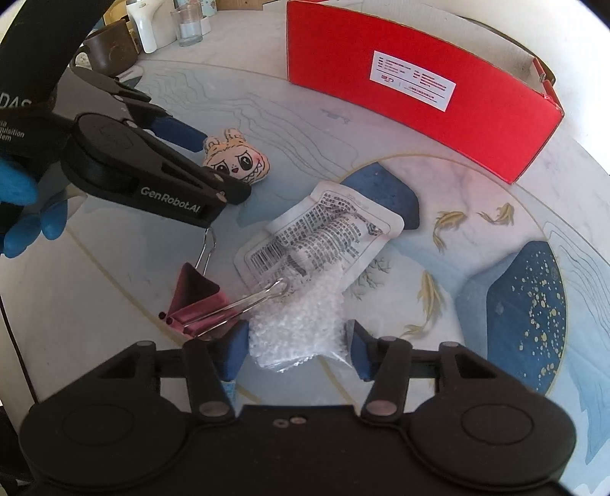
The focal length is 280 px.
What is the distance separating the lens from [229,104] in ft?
0.885

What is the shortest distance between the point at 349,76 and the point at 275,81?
9.7 cm

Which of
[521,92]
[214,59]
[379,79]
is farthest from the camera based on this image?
[214,59]

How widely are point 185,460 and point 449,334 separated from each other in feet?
0.561

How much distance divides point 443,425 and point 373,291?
0.421 ft

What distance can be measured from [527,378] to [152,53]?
0.739 metres

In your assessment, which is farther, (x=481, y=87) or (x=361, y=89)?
(x=361, y=89)

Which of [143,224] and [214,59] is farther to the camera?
[214,59]

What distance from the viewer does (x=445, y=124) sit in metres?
0.227

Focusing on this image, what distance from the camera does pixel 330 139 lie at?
0.238 m

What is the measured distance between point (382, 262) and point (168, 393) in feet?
0.538

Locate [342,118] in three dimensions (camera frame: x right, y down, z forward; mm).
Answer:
(32, -139, 253)

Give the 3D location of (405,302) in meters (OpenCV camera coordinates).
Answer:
(0.061, 0.027, 0.172)

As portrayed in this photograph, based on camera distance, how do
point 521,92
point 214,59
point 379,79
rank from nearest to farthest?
1. point 521,92
2. point 379,79
3. point 214,59

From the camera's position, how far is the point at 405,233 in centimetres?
19.8

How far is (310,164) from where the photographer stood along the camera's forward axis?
22.4 centimetres

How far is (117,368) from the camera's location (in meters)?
0.068

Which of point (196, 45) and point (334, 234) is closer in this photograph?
point (334, 234)

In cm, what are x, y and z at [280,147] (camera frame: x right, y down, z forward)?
(-2.6, -9.8, 23.4)

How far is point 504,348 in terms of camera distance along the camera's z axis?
0.160 m

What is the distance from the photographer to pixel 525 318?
169mm

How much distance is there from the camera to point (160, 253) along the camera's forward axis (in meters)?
0.188

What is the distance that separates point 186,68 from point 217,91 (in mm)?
130
